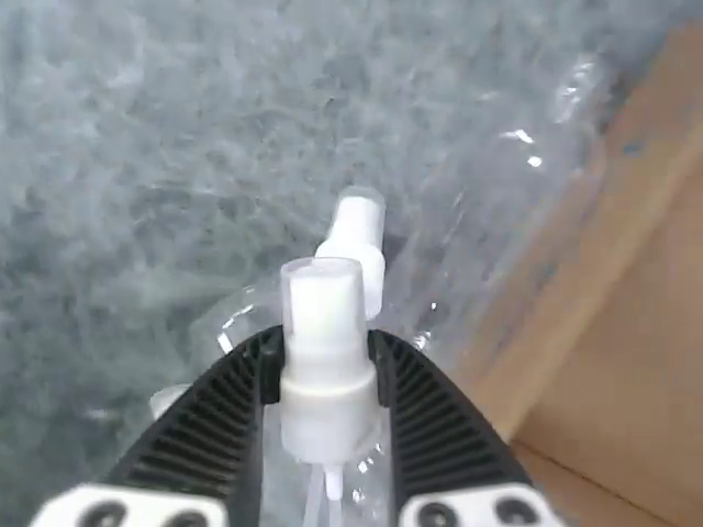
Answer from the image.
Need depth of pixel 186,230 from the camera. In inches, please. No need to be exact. 7 inches
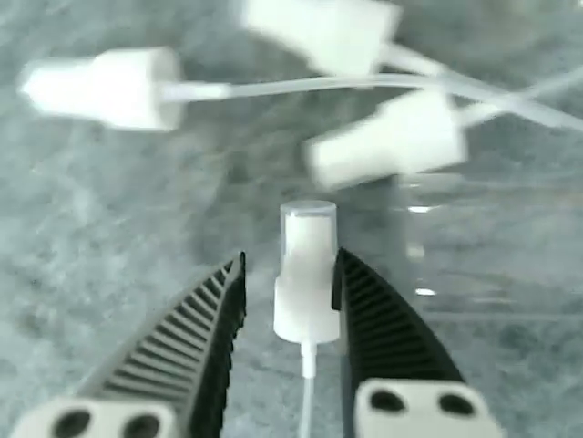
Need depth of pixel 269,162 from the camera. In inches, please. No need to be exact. 5 inches
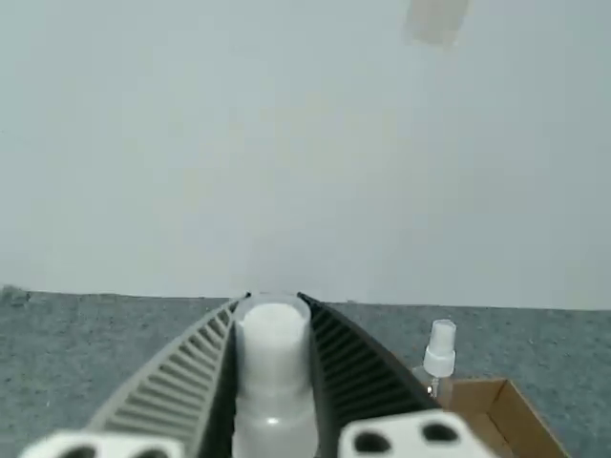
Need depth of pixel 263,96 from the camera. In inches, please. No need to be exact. 20 inches
